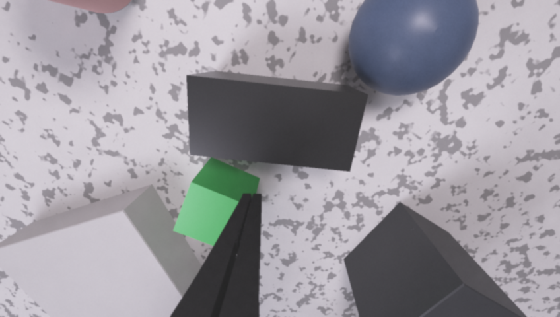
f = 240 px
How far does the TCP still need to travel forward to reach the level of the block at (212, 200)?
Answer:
19 mm
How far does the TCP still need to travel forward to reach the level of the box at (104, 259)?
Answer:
24 mm
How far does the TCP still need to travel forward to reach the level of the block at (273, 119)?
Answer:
9 mm
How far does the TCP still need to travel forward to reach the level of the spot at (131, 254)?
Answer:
24 mm
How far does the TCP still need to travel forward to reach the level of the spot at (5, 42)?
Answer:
66 mm
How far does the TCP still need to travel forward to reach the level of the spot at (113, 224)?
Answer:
23 mm
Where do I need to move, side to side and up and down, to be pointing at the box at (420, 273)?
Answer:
116 mm to the right / 58 mm down
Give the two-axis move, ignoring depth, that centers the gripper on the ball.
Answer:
81 mm to the right / 88 mm up
